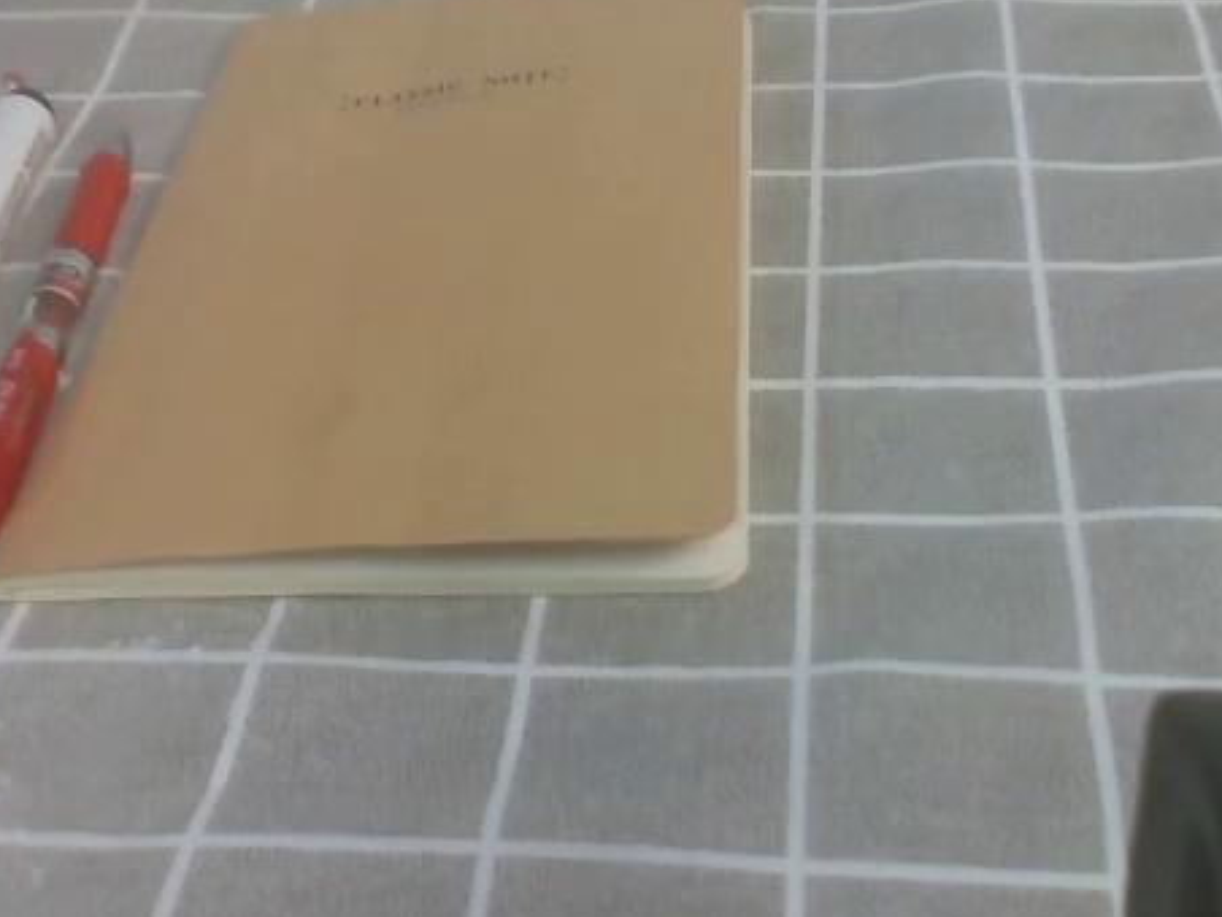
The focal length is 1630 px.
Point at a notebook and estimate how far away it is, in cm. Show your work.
Position in the image: (447, 288)
Opposite edges: (122, 284), (746, 277)
Size in the image = sqrt((746 - 122)^2 + (284 - 277)^2) = 624 px
Physical size: about 13.7 cm
Distance = focal length * physical size / size in the image = 1630 * 13.7 / 624 = 35.8 cm
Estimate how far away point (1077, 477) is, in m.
0.300
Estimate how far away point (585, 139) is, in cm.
37.0
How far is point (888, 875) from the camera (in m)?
0.246
